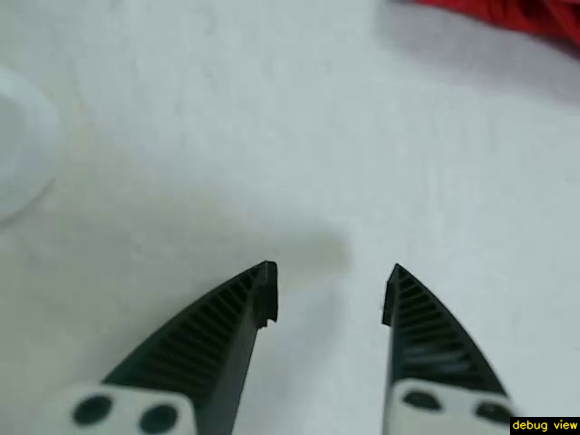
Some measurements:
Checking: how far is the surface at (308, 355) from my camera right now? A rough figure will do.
14 centimeters.
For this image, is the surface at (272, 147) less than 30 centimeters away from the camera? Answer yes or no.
Yes.
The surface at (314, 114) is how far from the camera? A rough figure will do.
14 centimeters.
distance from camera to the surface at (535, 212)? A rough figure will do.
16 centimeters.
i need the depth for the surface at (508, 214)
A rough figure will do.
15 centimeters.
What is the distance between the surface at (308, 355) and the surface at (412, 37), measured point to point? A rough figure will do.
12 centimeters.
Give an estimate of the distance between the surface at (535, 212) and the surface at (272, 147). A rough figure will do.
10 centimeters.
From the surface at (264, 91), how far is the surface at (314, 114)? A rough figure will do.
2 centimeters.
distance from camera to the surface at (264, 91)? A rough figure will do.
14 centimeters.
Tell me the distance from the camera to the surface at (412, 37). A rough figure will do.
15 centimeters.
